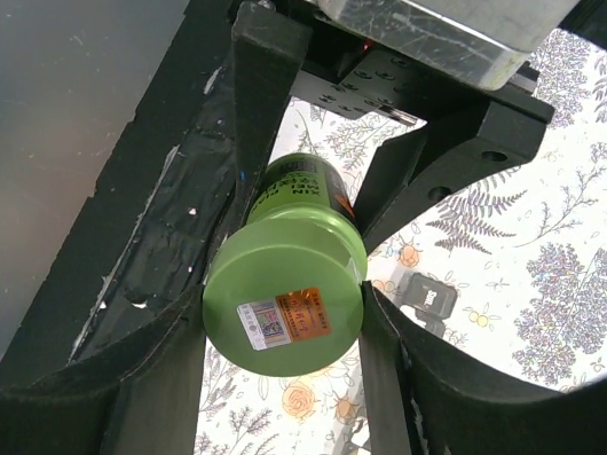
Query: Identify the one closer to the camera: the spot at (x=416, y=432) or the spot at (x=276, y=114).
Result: The closer one is the spot at (x=416, y=432).
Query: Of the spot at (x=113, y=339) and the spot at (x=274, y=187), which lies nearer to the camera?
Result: That's the spot at (x=274, y=187).
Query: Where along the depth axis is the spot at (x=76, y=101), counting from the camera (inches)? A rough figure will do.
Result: That's 17 inches.
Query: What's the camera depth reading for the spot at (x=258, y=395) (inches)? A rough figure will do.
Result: About 14 inches from the camera.
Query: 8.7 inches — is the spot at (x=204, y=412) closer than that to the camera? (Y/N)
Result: N
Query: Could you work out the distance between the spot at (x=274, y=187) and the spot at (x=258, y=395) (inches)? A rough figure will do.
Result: I get 9 inches.
